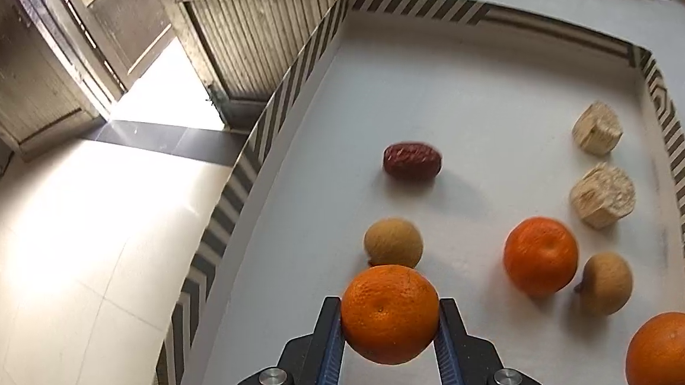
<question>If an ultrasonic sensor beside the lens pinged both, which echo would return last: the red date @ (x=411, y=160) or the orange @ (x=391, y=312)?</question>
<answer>the red date</answer>
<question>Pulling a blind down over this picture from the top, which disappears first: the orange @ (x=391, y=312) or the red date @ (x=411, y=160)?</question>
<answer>the red date</answer>
